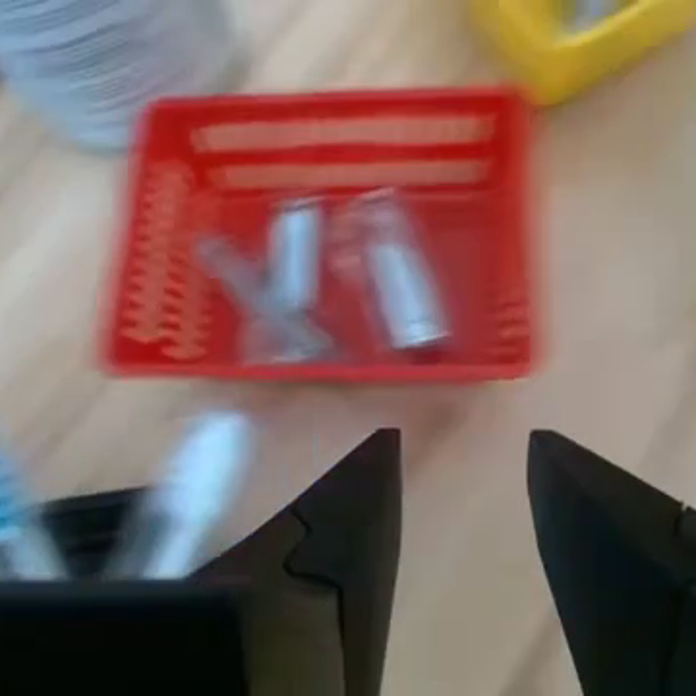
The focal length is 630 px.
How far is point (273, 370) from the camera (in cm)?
21.2
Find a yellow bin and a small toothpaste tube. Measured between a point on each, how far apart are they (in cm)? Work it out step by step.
Yellow bin: pixel (557, 57), depth ≈ 24.6 cm
Small toothpaste tube: pixel (184, 505), depth ≈ 19.2 cm
Offset in the image plane ≈ 20.8 cm
Depth offset = 24.6 − 19.2 = 5.4 cm
Straight-line distance = √(offset in the image plane² + depth offset²) = √(20.8² + 5.4²) = 21.5 cm
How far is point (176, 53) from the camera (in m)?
0.267
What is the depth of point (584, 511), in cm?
7.9
